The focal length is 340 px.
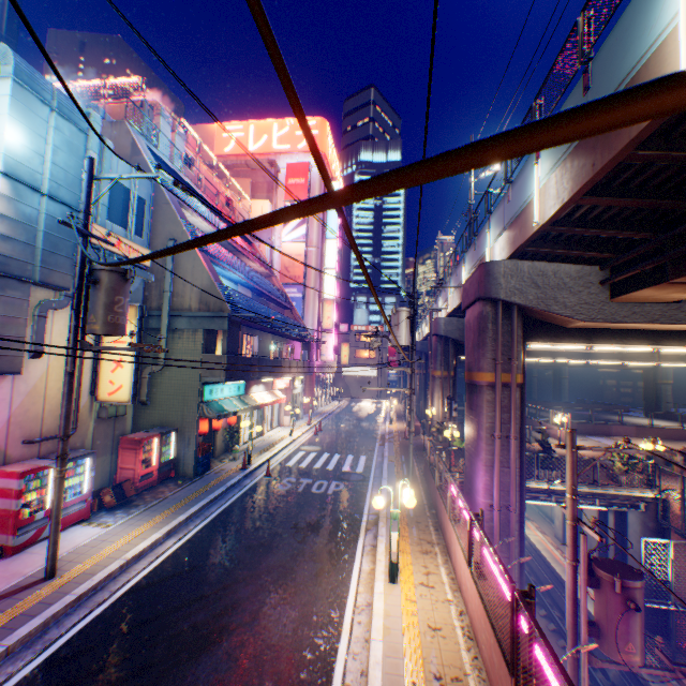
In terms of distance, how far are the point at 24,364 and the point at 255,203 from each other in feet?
101

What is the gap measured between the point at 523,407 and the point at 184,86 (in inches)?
574

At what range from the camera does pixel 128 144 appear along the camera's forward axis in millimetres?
16781

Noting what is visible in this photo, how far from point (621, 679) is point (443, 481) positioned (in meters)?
11.9

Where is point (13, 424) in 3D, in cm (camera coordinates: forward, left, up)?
(937, 900, -224)

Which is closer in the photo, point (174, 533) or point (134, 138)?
point (174, 533)

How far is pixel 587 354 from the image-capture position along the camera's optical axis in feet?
85.9

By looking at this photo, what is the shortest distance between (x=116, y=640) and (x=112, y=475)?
7.73 m

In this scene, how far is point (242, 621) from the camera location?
23.1 feet

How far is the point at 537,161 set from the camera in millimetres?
9961

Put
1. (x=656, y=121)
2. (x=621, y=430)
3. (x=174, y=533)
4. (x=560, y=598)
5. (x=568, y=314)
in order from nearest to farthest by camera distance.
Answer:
(x=656, y=121) < (x=174, y=533) < (x=568, y=314) < (x=560, y=598) < (x=621, y=430)

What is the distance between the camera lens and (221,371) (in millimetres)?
15305

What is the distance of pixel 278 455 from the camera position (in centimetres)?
2000

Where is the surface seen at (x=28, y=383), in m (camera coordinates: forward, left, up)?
(9.73, 8.92, -1.14)

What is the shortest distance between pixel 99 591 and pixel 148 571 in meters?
1.04

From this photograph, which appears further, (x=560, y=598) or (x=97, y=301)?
(x=560, y=598)

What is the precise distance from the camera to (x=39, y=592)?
734 centimetres

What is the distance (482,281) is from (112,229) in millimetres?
13776

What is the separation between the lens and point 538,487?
16.2 metres

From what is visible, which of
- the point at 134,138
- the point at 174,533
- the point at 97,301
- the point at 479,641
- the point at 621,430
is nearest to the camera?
the point at 479,641

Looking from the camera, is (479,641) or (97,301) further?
(97,301)

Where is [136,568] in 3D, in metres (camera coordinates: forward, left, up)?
(8.63, 5.19, -5.68)

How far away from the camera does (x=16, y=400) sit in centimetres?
943
